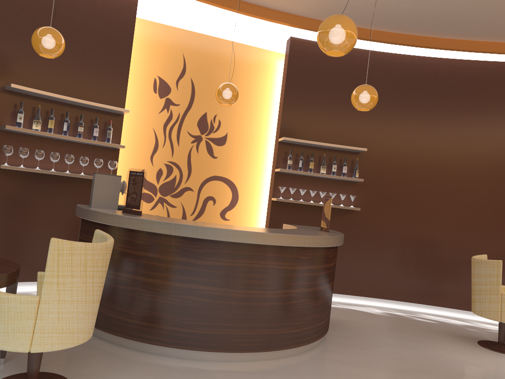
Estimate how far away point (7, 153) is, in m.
4.70
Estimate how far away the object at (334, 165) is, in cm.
641.6
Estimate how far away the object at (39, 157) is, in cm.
497.0
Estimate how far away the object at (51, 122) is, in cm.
503.5
